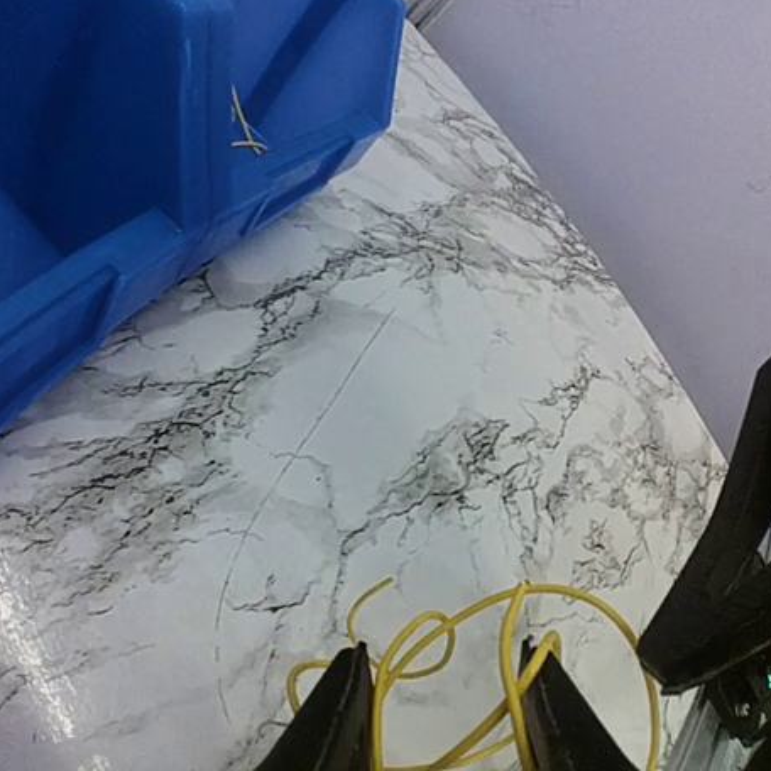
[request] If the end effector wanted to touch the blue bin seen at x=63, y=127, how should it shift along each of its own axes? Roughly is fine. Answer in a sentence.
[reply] The arm brings its fingertips to the blue bin by translating the gripper 12 centimeters left, 10 centimeters up and 10 centimeters forward.
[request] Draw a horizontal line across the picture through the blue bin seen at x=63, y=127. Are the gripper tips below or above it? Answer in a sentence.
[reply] In the picture, the gripper tips are below the blue bin seen at x=63, y=127.
